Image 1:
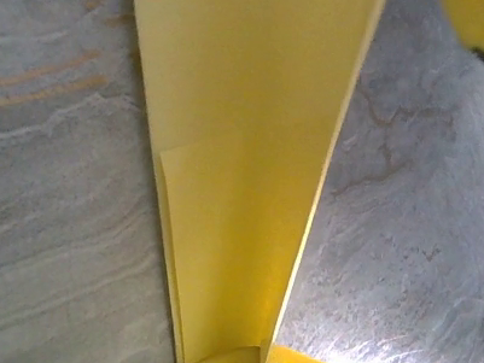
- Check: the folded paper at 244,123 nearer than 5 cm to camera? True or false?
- False
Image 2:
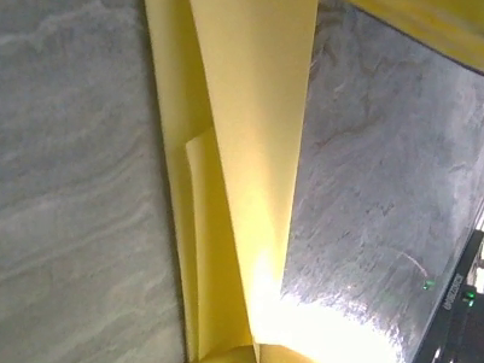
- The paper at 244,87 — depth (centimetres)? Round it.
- 8 cm
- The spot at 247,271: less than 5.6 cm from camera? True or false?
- False
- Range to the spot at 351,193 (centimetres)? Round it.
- 14 cm
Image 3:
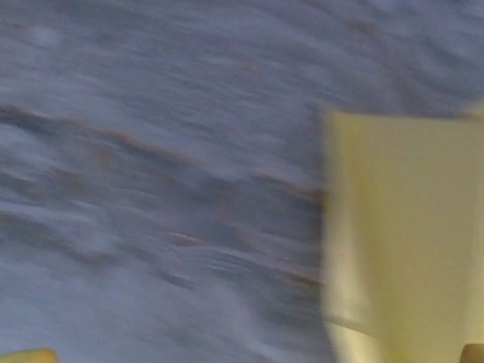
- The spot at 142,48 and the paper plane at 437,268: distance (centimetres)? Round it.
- 17 cm
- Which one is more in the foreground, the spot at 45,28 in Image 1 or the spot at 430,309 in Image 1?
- The spot at 45,28 in Image 1
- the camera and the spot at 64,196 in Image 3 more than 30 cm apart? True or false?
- False
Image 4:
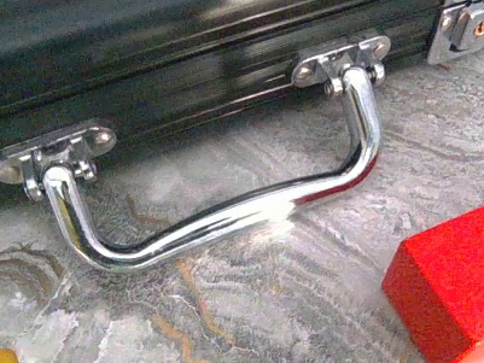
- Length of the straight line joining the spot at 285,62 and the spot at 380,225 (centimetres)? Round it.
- 6 cm
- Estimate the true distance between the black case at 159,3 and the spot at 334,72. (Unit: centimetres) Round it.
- 6 cm
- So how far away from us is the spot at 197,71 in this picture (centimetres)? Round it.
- 14 cm
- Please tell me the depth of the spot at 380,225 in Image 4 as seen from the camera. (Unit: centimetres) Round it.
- 15 cm
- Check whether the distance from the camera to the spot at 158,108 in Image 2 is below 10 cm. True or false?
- True
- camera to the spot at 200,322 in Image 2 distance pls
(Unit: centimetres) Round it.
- 8 cm
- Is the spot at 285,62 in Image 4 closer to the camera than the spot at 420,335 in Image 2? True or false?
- True
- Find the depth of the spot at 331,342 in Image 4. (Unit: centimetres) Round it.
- 13 cm
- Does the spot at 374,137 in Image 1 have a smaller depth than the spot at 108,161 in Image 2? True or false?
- False
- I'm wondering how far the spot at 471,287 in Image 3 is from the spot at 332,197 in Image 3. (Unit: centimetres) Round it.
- 7 cm
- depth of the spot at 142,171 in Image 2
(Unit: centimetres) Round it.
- 7 cm
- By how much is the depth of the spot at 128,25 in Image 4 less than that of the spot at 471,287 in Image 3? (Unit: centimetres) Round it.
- 9 cm
